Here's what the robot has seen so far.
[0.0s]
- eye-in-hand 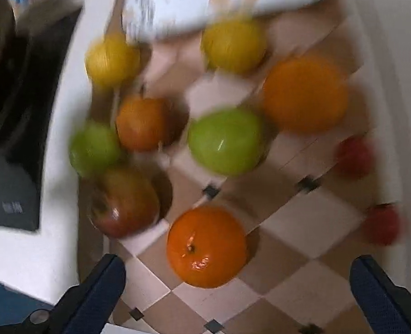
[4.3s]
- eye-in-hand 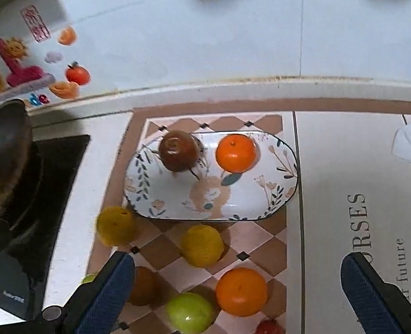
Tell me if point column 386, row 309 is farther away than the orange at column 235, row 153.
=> no
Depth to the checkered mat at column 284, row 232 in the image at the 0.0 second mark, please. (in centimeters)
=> 19.8 cm
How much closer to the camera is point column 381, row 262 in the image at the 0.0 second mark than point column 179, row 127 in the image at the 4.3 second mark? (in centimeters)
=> 36.9 cm
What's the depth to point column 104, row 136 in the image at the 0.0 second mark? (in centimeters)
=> 25.0 cm
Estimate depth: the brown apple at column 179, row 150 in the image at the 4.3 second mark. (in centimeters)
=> 42.3 cm
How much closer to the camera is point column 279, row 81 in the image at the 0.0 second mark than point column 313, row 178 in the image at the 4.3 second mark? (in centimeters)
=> 23.7 cm
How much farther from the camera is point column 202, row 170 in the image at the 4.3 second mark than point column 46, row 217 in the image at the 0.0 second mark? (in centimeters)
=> 14.6 cm
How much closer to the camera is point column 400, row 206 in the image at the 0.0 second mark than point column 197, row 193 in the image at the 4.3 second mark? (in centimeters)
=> 27.0 cm
